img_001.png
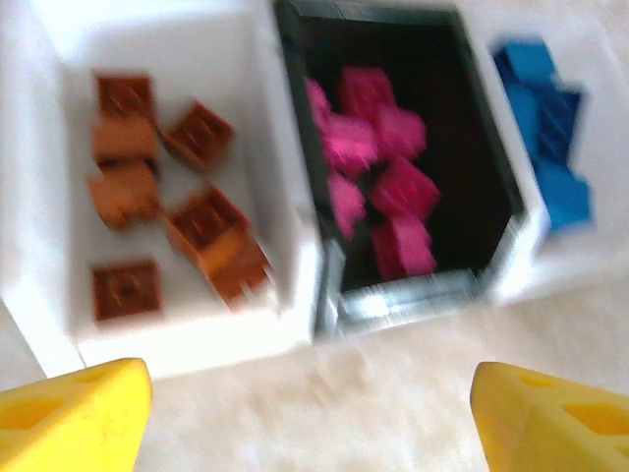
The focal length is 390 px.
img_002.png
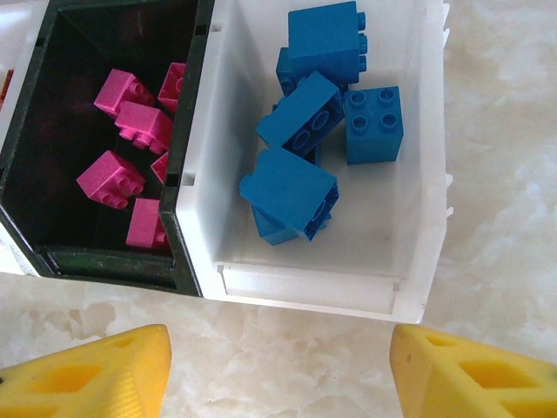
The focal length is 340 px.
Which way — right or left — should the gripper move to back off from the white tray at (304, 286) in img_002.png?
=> left
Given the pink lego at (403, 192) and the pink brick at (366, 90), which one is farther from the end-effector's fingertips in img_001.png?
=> pink brick
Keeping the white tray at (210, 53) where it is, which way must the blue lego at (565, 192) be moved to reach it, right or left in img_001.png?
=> left
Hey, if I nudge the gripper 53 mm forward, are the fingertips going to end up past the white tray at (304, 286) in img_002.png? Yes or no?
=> no
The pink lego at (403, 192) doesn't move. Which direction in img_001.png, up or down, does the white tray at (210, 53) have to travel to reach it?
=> down
